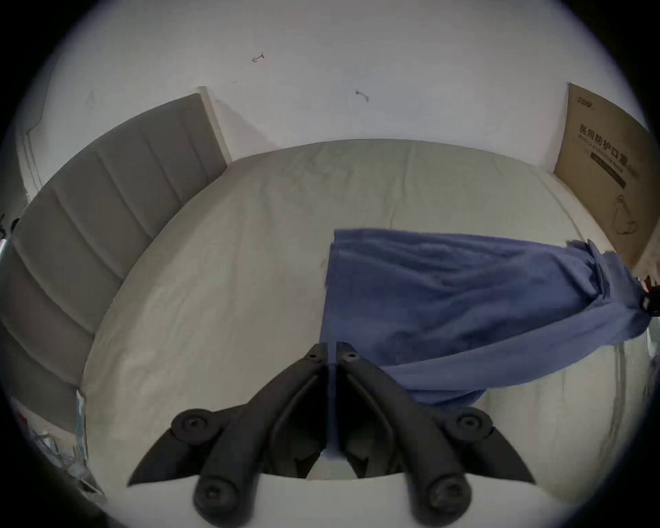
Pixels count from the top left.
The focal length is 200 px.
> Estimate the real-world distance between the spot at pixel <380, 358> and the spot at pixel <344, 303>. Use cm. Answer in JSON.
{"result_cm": 6.7}
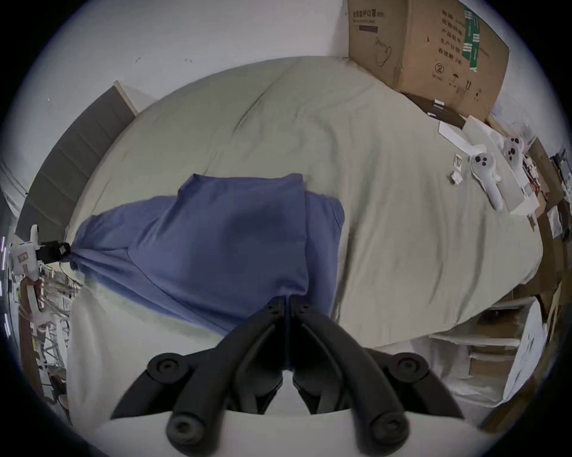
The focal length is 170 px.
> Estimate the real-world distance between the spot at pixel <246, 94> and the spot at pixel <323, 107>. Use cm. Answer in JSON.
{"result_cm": 24.3}
